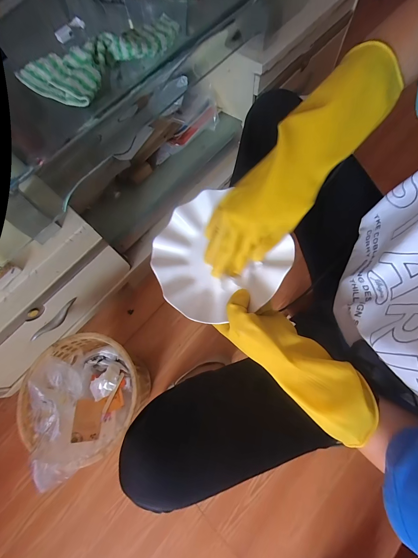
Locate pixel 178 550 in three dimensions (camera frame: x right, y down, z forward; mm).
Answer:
(-76, 688, 634)

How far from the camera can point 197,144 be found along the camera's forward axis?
0.80m

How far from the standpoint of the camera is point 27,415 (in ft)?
1.78

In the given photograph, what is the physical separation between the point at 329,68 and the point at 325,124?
0.85 metres

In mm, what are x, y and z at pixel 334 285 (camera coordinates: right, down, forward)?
(217, 12, 431)

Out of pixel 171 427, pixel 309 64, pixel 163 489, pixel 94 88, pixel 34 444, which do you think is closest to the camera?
pixel 163 489

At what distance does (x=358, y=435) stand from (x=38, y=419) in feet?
1.97

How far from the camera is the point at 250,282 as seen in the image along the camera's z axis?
0.33m

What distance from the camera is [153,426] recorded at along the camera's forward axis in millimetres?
345

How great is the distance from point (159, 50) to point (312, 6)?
1.776 ft

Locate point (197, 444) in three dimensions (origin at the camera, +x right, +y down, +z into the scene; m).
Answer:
(-0.016, 0.224, 0.338)

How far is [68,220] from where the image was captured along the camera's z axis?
515 millimetres

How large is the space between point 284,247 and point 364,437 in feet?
0.73

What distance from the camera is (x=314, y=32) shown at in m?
0.67

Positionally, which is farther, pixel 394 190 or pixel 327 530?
pixel 327 530

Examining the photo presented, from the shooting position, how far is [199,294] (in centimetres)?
35.5

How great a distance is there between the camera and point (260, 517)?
646 millimetres

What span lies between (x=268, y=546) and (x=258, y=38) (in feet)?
4.05

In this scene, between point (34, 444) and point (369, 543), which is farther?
point (369, 543)

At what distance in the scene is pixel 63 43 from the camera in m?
0.49

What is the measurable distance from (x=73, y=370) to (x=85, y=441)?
0.15 metres

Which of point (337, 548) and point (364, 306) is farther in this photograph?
point (337, 548)

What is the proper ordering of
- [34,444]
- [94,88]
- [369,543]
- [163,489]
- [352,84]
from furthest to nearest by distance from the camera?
[369,543] > [34,444] > [94,88] > [163,489] > [352,84]
